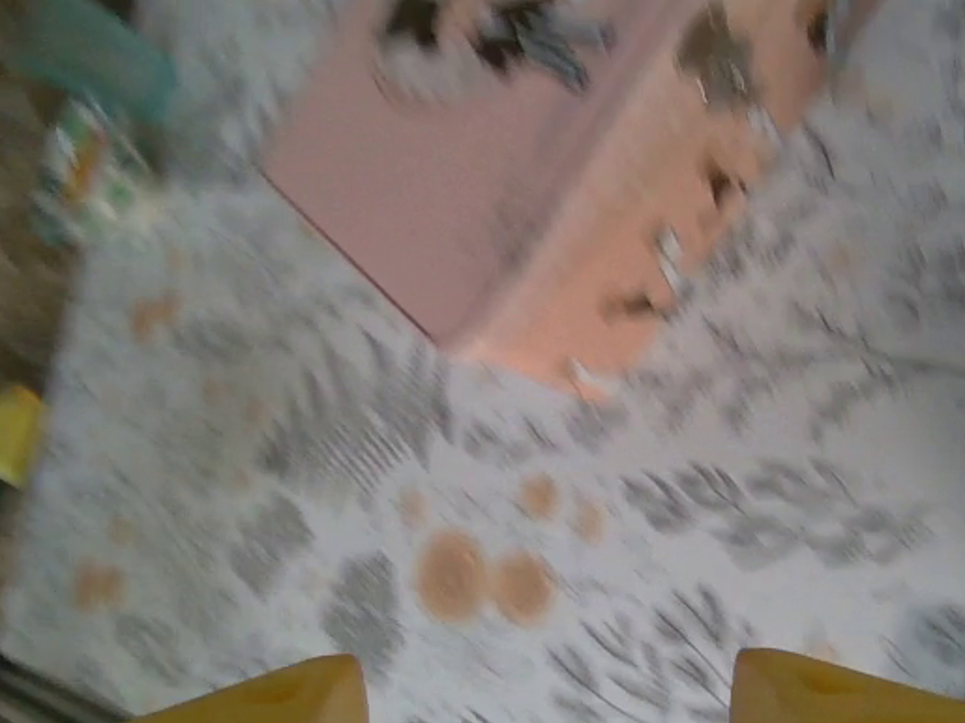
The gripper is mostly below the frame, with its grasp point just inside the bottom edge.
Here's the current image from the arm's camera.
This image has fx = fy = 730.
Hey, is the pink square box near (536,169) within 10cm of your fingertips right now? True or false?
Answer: false
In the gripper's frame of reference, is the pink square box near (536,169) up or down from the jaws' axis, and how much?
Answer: up: 4.4cm
